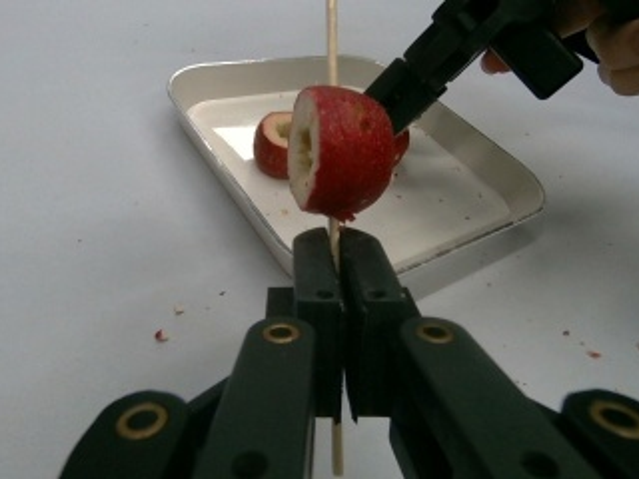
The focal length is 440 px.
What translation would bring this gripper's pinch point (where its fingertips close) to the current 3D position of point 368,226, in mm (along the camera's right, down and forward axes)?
(19, -13, 74)

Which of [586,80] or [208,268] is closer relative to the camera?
[208,268]

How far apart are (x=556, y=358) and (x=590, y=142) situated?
0.217 m

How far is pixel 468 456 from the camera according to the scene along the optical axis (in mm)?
49

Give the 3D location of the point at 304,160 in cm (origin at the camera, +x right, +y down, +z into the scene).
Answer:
(-0.3, -1.6, 9.1)

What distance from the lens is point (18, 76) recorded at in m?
0.203

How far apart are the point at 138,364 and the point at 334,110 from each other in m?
0.091

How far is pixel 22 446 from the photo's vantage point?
0.101 metres

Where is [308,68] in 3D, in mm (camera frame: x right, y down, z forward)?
(-7, -101, 257)

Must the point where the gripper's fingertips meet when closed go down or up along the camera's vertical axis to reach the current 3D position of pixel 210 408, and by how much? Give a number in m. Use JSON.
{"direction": "down", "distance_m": 0.018}

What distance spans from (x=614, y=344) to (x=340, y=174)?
160mm

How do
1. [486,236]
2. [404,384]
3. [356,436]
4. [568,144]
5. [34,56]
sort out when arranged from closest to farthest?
[404,384] < [356,436] < [486,236] < [34,56] < [568,144]

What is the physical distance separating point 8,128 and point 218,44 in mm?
148

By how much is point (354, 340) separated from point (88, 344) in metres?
0.087

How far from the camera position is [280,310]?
83mm

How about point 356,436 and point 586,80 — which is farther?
point 586,80

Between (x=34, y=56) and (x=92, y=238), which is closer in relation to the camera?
(x=92, y=238)

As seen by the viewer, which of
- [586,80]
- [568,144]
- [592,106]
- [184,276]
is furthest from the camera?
[586,80]

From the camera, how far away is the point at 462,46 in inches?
6.11

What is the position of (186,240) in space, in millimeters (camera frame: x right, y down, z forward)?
(-50, 0, 160)

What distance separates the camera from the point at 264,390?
2.21 inches

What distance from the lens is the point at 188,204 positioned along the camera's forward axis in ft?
0.569

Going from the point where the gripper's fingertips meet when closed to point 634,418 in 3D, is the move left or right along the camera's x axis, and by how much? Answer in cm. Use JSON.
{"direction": "right", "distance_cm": 3.8}

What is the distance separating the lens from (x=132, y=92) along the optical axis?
218mm

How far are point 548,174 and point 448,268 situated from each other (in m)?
0.129

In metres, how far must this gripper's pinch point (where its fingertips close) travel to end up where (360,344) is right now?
0.041

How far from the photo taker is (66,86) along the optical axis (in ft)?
0.680
